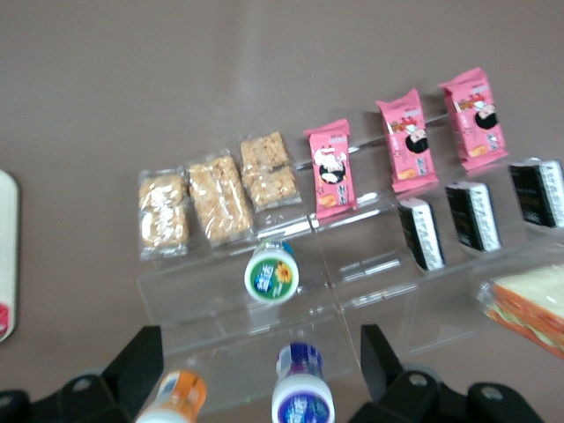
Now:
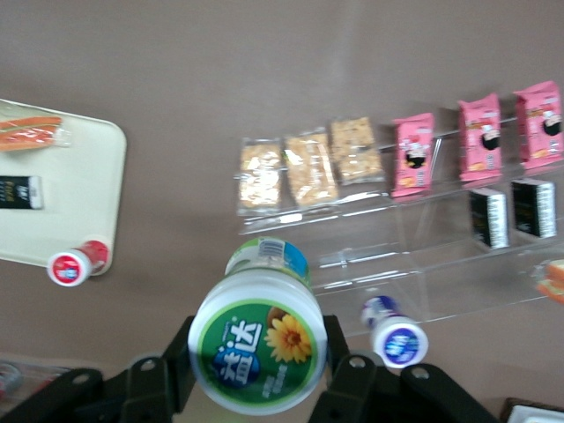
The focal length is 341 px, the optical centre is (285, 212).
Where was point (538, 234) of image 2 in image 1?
[480, 248]
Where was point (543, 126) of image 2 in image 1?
[475, 119]
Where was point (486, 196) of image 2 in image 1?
[411, 209]
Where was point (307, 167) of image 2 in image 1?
[214, 196]
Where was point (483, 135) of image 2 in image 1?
[408, 137]
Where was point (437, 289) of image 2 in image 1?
[391, 319]
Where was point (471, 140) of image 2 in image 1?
[395, 144]
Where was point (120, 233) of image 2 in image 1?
[22, 291]
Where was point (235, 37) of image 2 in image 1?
[125, 61]
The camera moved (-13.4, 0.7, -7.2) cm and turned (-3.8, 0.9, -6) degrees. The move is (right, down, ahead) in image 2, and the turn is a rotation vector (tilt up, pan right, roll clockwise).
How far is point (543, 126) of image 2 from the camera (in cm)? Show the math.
In image 1: (475, 119)
Lens distortion: small
Without the rotation = (475, 119) rotated by (3.8, -0.9, 6) degrees = (481, 116)
Disparity in x = 481 - 543 = -62 px
Pixels from centre = 481 - 285 = 196 px
Depth = (focal length * move right - pixels from centre * move ahead) / disparity = (341 * (-13.4) - 196 * (-7.2)) / (-62) = (-4569.4 - (-1411.2)) / (-62) = -3158.2 / (-62) = 50.9 cm
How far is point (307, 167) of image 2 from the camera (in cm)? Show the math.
In image 1: (214, 196)
Lens distortion: small
Without the rotation = (214, 196) rotated by (3.8, -0.9, 6) degrees = (211, 165)
Disparity in x = 211 - 307 = -96 px
Pixels from centre = 211 - 285 = -74 px
Depth = (focal length * move right - pixels from centre * move ahead) / disparity = (341 * (-13.4) - (-74) * (-7.2)) / (-96) = (-4569.4 - 532.8) / (-96) = -5102.2 / (-96) = 53.1 cm
